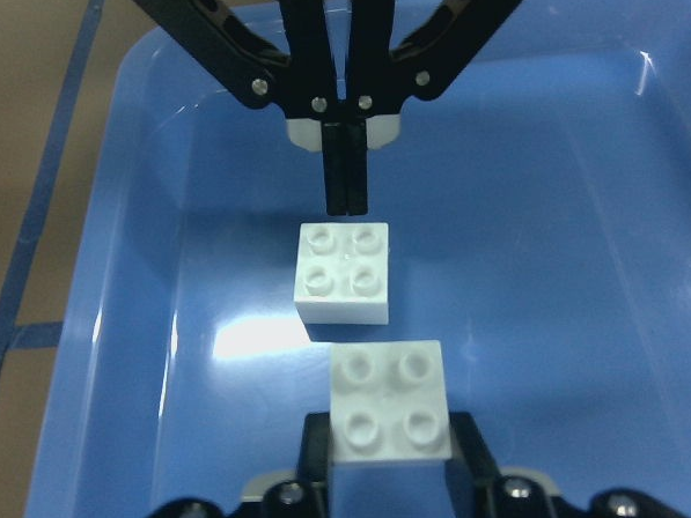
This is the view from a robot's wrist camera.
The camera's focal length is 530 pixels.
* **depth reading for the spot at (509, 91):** 0.24 metres.
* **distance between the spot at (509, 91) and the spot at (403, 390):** 0.16 metres.
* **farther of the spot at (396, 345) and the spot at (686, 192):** The spot at (686, 192).
